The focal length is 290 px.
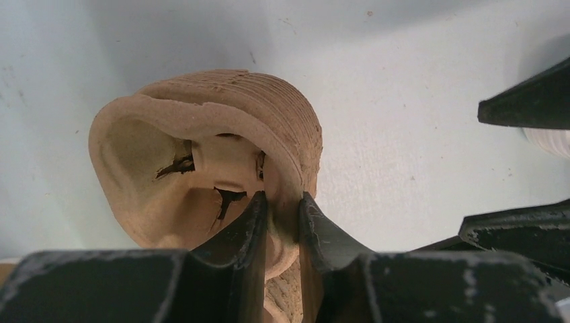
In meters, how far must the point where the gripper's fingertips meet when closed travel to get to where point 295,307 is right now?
0.070

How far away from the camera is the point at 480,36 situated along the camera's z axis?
0.861 ft

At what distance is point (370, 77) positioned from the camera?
256 millimetres

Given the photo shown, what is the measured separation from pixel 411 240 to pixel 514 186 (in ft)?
0.430

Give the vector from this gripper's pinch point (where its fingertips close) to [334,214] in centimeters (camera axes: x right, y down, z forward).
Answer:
(5.0, 3.5, 14.3)

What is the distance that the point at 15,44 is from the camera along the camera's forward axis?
0.675 ft

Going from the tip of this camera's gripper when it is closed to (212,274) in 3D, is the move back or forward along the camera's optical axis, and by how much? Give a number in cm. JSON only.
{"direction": "back", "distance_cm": 10.7}

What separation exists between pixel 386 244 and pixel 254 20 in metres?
0.258

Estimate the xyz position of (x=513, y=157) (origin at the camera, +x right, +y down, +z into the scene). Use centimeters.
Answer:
(24.5, -0.6, 30.8)

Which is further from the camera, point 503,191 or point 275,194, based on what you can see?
point 503,191

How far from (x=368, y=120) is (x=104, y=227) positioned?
0.257 m

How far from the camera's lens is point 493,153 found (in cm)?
30.2

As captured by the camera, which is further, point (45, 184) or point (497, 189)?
point (497, 189)

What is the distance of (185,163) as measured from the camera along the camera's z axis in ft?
0.574

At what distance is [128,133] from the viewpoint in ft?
0.469

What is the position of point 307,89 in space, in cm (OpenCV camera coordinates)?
(1.8, -6.3, 25.1)

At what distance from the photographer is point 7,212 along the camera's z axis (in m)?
0.238

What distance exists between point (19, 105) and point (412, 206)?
0.359 metres

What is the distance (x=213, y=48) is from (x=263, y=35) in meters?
0.042

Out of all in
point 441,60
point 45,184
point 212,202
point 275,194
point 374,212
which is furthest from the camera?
point 374,212

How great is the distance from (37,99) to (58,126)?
0.076ft

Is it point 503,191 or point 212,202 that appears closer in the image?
point 212,202

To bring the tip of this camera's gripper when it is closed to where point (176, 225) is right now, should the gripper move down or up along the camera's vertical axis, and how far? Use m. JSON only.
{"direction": "down", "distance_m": 0.020}

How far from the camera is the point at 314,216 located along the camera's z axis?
10.7 centimetres

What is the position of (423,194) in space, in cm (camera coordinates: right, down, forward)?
(14.4, 3.4, 30.3)

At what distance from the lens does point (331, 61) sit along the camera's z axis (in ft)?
0.810

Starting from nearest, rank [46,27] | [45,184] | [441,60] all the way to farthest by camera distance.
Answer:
1. [46,27]
2. [45,184]
3. [441,60]
